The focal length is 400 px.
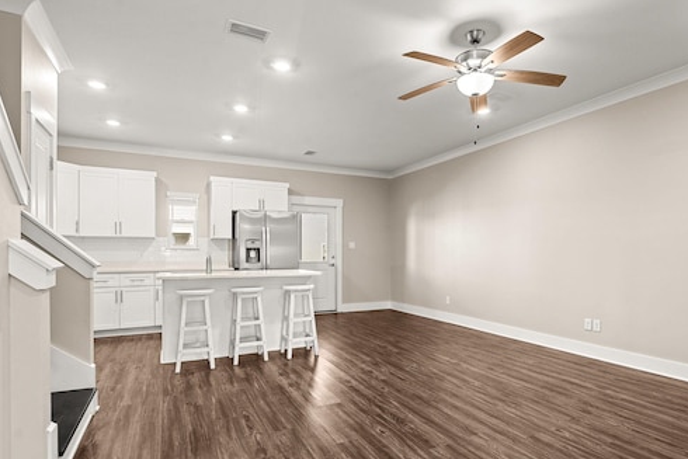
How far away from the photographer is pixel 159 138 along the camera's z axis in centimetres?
605

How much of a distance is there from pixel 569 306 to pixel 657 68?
2.52 metres

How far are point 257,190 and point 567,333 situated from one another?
503 centimetres

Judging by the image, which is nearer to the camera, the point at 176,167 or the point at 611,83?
the point at 611,83

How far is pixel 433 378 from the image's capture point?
11.5 ft

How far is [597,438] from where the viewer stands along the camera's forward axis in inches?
90.1

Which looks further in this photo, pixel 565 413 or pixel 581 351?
pixel 581 351

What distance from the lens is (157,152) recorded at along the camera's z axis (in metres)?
6.58

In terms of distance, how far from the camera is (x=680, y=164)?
11.3 feet

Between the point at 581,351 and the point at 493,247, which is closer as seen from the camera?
the point at 581,351

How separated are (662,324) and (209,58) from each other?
477 cm

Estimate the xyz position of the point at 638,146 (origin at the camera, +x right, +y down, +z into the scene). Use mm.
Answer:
(2932, -823, 3799)

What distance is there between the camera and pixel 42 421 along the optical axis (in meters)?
1.89

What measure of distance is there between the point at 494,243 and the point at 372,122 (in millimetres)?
2366

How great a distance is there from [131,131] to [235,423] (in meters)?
4.52

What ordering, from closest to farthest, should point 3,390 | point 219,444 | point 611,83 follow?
point 3,390
point 219,444
point 611,83

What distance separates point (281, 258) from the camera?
6044 millimetres

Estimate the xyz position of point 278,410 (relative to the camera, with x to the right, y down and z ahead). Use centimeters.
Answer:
(-46, 132, 289)

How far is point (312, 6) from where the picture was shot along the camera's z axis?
9.43 ft

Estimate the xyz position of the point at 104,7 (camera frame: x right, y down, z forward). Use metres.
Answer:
(-1.62, -1.51, 3.02)

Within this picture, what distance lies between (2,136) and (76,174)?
15.3ft

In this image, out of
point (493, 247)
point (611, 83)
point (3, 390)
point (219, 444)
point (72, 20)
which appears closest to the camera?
point (3, 390)

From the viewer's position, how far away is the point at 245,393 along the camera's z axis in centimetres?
327
